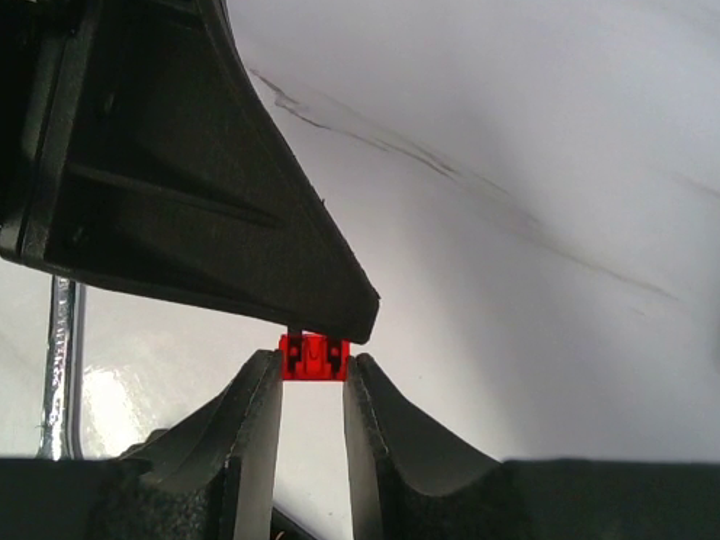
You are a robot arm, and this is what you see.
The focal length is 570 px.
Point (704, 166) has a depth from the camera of 24.4 cm.
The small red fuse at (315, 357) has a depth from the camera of 14.6 cm.
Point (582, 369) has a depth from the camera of 22.8 cm.
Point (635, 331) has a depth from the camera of 22.9 cm.
